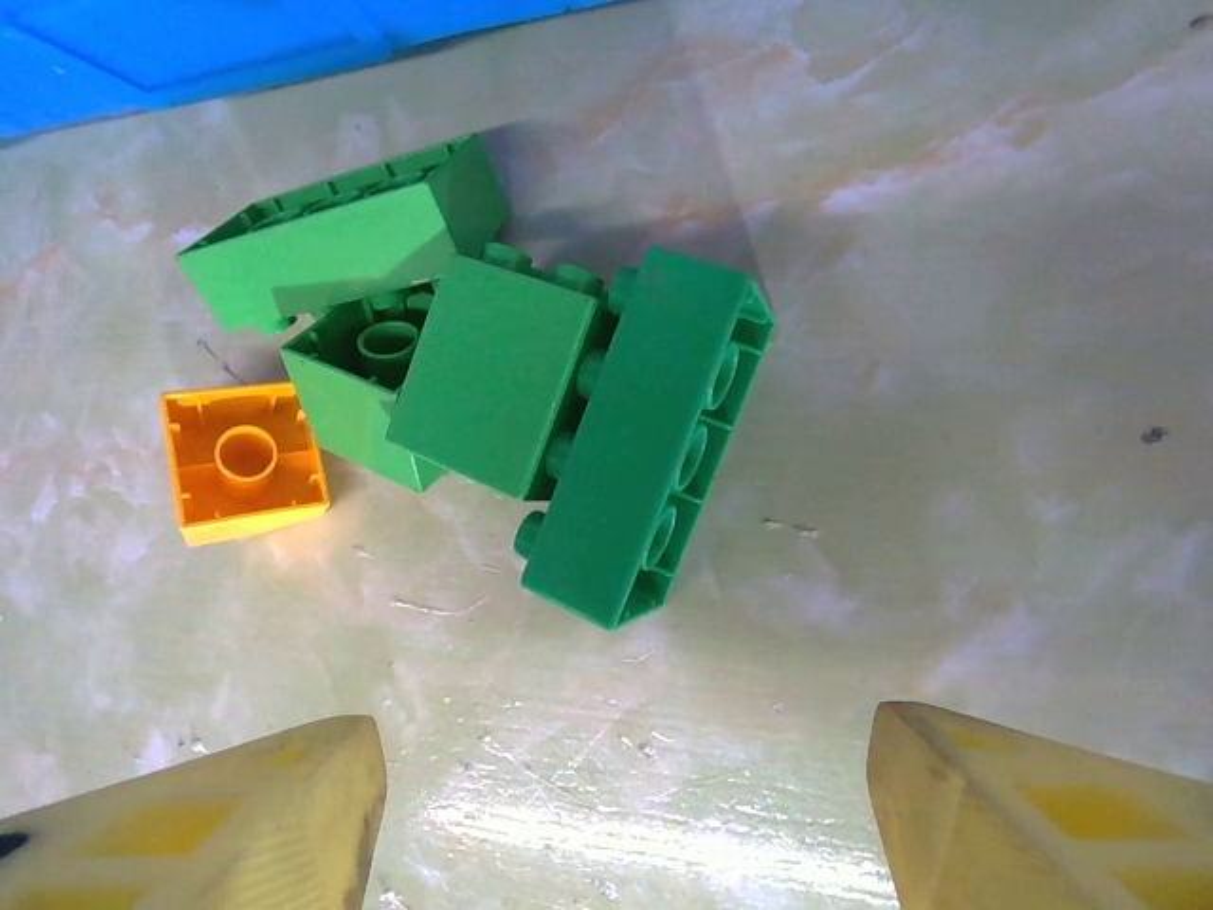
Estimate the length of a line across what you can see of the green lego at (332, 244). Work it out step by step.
True span: about 7.0 cm
Opposite edges: (198, 288), (501, 190)
Span in pixels = sqrt((501 - 198)^2 + (288 - 190)^2) = 318 px
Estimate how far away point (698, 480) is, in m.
0.15
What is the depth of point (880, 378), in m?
0.14
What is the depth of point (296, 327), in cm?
18.9
